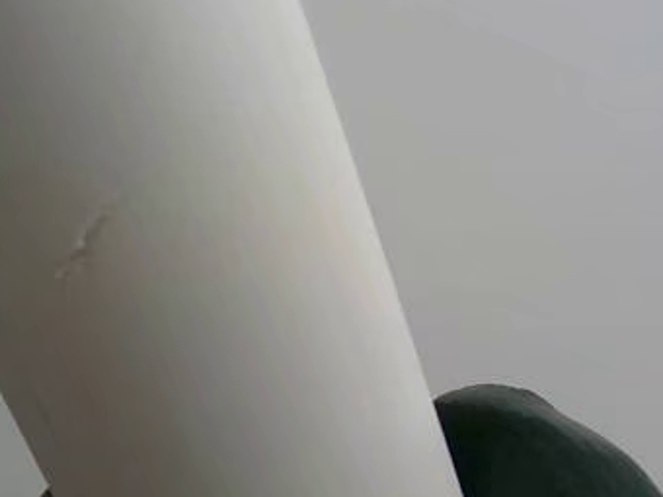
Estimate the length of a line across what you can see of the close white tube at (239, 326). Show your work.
Physical size ~ 3.2 cm
Opposite edges: (26, 435), (381, 255)
Size in pixels = sqrt((381 - 26)**2 + (435 - 255)**2) = 398 px
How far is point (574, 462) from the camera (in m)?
0.07
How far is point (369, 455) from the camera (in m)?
0.06
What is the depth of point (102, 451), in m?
0.06
